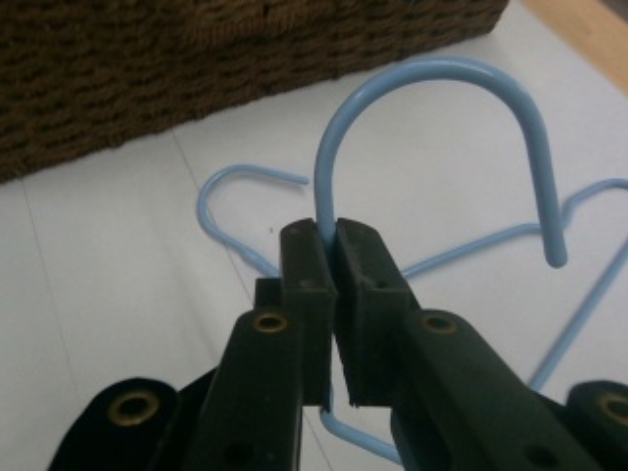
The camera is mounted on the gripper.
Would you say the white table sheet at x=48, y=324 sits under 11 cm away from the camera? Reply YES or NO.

NO

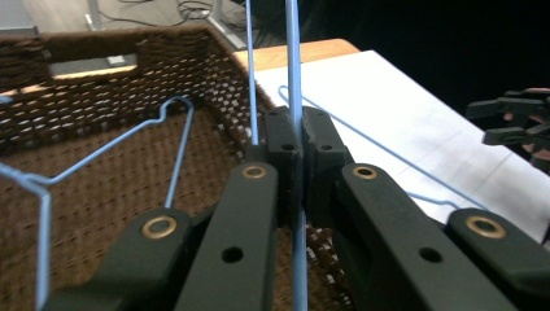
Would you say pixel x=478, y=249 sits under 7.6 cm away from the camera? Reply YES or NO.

YES

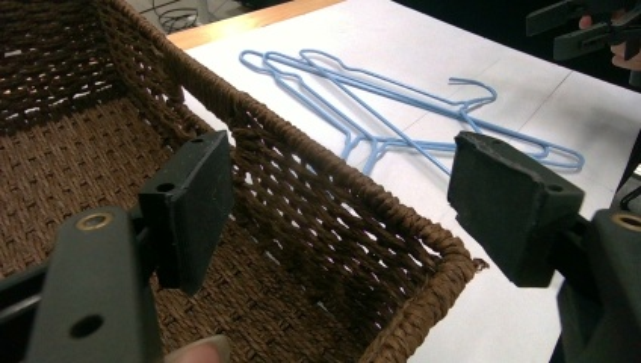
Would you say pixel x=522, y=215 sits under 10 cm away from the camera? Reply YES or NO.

YES

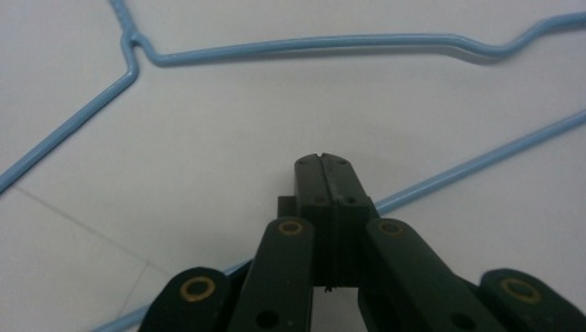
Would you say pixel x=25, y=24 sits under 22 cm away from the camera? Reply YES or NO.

YES

